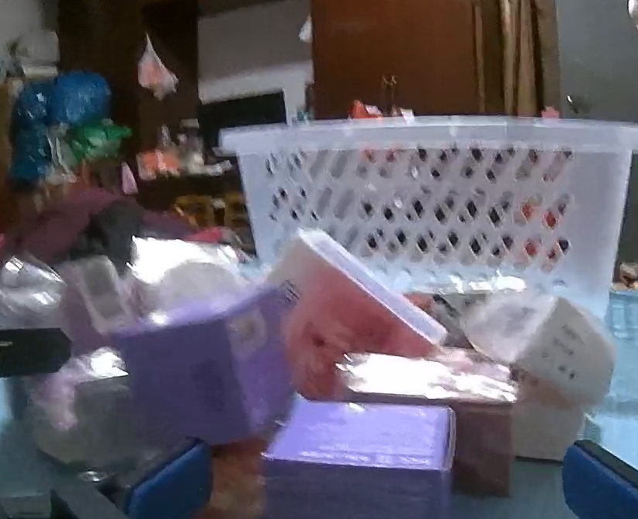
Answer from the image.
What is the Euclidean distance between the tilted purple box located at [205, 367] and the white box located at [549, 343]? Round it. 11 centimetres
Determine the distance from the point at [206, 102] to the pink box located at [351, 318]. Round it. 333 centimetres
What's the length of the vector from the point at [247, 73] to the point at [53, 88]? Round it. 119 centimetres
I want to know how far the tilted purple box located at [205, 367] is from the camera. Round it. 16 centimetres
